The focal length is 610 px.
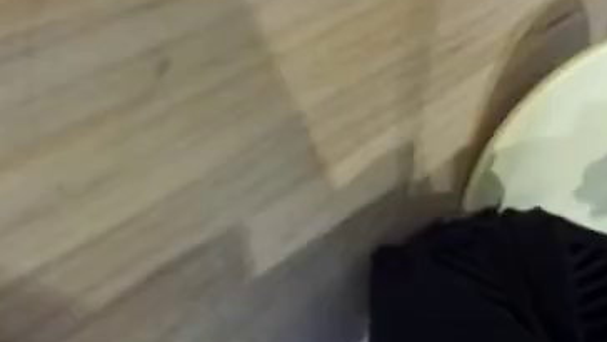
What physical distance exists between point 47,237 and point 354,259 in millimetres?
84

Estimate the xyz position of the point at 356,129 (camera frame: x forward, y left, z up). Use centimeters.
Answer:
(13.5, -1.2, 0.9)

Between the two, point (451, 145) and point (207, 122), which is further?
point (451, 145)

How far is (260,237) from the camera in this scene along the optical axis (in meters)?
0.122

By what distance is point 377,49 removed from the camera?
130 mm

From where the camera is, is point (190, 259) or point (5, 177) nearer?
point (5, 177)

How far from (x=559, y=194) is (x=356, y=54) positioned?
108 mm

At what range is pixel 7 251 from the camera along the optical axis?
83 millimetres

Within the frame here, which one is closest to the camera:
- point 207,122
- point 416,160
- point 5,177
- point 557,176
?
point 5,177

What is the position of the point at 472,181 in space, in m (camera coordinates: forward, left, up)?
(0.181, -0.052, -0.003)

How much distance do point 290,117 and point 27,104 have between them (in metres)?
0.050

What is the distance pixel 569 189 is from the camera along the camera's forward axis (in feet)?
0.644

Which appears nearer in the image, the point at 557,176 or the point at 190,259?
the point at 190,259

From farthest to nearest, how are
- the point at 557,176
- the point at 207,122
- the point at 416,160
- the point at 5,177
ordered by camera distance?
the point at 557,176, the point at 416,160, the point at 207,122, the point at 5,177

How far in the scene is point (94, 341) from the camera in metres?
0.100

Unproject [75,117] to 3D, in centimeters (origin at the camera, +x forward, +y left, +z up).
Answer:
(8.4, 3.0, 0.7)

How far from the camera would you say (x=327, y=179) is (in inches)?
5.24

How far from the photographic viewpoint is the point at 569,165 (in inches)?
7.56

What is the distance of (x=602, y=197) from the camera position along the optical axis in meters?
0.201

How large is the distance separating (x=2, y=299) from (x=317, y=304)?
78 mm

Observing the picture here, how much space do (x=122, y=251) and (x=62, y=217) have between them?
1.3cm

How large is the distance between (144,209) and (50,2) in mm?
35

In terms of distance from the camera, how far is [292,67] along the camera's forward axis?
0.369 feet
